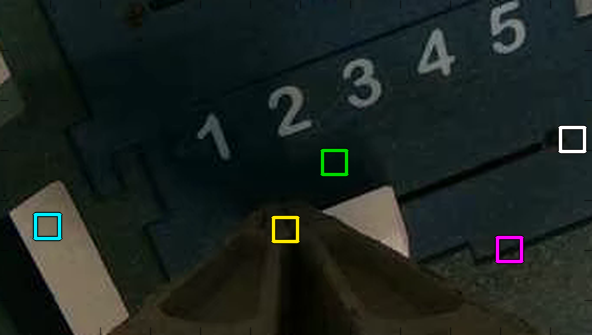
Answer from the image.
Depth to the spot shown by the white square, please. 0.160 metres
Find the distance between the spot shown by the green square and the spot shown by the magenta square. 0.046 metres
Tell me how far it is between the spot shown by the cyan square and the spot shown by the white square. 0.159 metres
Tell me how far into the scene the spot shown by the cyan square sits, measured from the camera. 0.238 metres
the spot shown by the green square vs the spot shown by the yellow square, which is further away the spot shown by the green square
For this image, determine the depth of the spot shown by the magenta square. 0.168 metres
